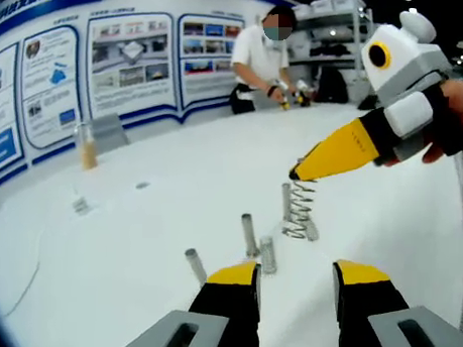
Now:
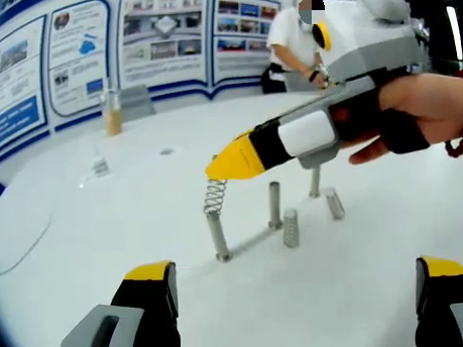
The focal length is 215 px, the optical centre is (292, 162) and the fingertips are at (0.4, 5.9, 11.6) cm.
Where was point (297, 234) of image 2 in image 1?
[274, 260]
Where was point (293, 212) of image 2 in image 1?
[268, 239]
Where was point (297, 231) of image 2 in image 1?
[274, 257]
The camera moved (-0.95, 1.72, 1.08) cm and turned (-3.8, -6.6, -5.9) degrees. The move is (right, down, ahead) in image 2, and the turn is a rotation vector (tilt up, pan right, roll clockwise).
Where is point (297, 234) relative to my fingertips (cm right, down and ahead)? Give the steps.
Same point in image 1: (274, 260)
Lens distortion: small
Corrected for the turn = (274, 260) rotated by (3.8, 6.6, 5.9) degrees = (290, 242)
Shift in y = 242 - 234 = 8 px, too small to triangulate
Depth: about 22.9 cm
Right of the camera: about 0.5 cm
Down from the camera: about 8.0 cm
From the fingertips = (right, down, depth) - fingertips = (0.5, 8.0, 22.9) - (0.4, 5.9, 11.6) = (0.1, 2.1, 11.3) cm
Between the fingers? no
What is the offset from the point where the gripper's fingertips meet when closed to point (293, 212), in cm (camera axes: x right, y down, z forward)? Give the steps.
Same point in image 1: (268, 239)
Lens distortion: small
Corrected for the turn = (268, 239) rotated by (3.8, 6.6, 5.9) degrees = (286, 221)
Shift in y = 221 - 212 = 9 px, too small to triangulate
Depth: about 25.7 cm
Right of the camera = (x - centre x) * depth / focal length = (293 - 292) * 25.7 / 215 = 0.1 cm
Down from the camera = (y - centre y) * depth / focal length = (212 - 162) * 25.7 / 215 = 6.0 cm
From the fingertips = (right, down, depth) - fingertips = (0.1, 6.0, 25.7) - (0.4, 5.9, 11.6) = (-0.3, 0.1, 14.1) cm
Between the fingers? no
